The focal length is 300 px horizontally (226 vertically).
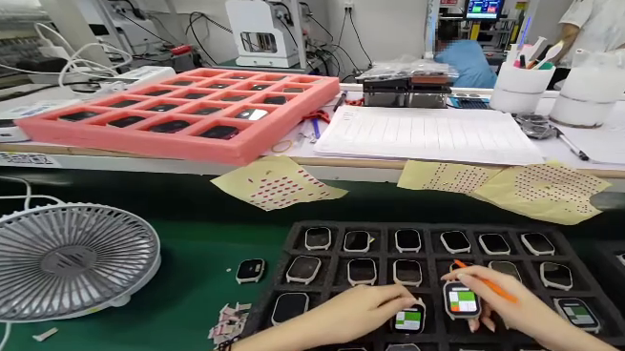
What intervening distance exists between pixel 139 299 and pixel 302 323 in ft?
1.043

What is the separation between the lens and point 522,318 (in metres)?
0.246

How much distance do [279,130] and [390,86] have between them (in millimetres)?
247

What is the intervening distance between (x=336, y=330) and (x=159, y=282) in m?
0.359

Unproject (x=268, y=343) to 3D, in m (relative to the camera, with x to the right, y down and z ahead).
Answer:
(-0.036, 0.192, 0.279)

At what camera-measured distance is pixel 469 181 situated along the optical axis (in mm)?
366

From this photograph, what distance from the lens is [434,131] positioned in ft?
1.397

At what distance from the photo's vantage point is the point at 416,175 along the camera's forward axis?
374 millimetres

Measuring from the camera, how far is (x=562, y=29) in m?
1.592

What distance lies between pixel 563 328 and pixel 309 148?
374 millimetres

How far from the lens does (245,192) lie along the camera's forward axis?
486mm

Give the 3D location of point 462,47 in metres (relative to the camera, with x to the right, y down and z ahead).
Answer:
(1.007, -1.166, 1.890)

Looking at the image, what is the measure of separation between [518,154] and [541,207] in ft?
0.381

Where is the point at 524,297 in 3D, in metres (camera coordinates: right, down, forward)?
(0.206, 0.160, 0.260)

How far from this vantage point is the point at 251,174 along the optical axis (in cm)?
45.1

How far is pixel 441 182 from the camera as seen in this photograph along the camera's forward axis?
1.227 ft

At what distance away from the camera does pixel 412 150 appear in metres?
0.386

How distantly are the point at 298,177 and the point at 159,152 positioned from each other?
165mm
